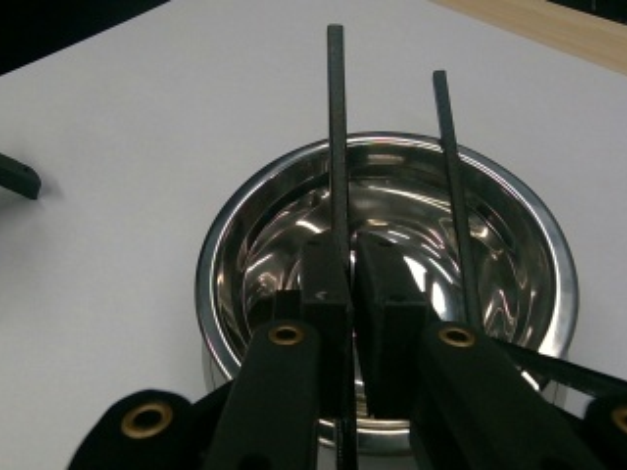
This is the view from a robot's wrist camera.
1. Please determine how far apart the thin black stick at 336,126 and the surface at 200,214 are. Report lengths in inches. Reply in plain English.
A straight line from the thin black stick at 336,126 to the surface at 200,214 would be 5.7 in long.
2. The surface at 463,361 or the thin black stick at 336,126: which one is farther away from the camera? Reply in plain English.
Measured from the camera, the farther of the surface at 463,361 and the thin black stick at 336,126 is the thin black stick at 336,126.
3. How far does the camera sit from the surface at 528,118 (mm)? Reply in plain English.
In this image, the depth of the surface at 528,118 is roughly 271 mm.
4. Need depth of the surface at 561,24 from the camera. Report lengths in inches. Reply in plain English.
Along the camera's viewing axis, the surface at 561,24 is 14.4 in out.
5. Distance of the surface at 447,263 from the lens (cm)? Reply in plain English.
The surface at 447,263 is at a depth of 19.7 cm.
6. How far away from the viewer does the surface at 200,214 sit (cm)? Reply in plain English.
Looking through the camera, the surface at 200,214 is about 25.2 cm away.
